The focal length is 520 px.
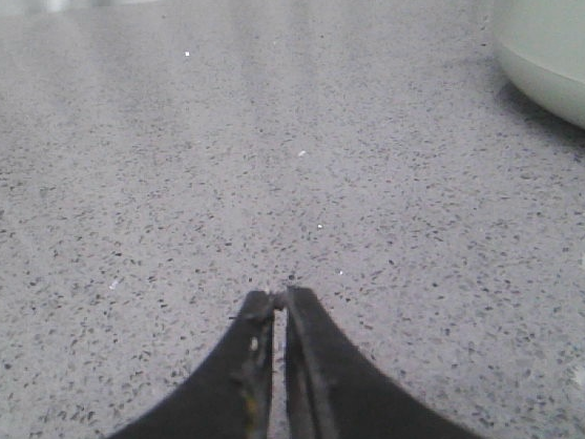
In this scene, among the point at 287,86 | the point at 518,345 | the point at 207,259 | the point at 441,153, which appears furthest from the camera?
the point at 287,86

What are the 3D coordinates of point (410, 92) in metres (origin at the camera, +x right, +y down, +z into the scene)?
(0.075, -0.081, 0.330)

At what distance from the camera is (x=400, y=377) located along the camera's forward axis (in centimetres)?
16.0

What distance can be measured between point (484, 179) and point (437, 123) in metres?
0.061

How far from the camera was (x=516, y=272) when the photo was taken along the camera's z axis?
0.192m

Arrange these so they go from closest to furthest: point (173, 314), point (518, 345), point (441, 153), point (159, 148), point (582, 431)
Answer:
point (582, 431)
point (518, 345)
point (173, 314)
point (441, 153)
point (159, 148)

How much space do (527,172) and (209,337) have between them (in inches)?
6.45

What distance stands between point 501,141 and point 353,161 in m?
0.077

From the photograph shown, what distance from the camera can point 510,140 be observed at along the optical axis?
0.270m

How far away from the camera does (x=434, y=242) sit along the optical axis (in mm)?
209

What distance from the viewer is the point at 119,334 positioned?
18.2 centimetres

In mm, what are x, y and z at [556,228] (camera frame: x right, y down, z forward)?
(104, 3, 211)

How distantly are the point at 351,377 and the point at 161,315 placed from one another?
126 millimetres

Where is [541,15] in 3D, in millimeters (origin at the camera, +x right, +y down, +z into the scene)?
(113, -93, 238)

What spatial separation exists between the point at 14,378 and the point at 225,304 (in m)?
0.073

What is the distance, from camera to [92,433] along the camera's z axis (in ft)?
0.500

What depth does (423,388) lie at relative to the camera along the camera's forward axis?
15.7 cm

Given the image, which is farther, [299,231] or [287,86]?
[287,86]

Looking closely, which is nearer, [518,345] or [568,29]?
[518,345]

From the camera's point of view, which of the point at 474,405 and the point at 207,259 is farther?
the point at 207,259

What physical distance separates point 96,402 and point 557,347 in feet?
0.469

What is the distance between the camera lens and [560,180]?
0.237 meters

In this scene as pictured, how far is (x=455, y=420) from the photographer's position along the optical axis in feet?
0.485
